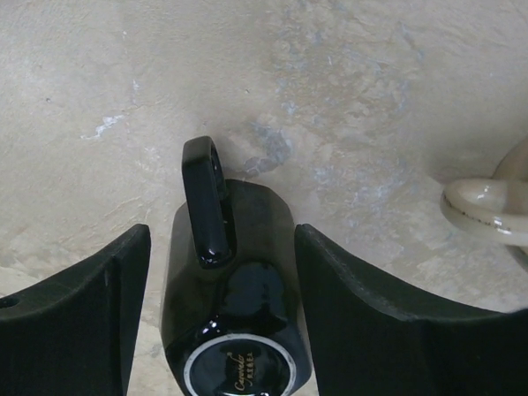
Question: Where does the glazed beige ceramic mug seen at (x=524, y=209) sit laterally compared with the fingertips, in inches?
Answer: Something like 6.3 inches to the right.

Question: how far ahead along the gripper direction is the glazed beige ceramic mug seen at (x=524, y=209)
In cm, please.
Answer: 3.6 centimetres in the pointing direction.

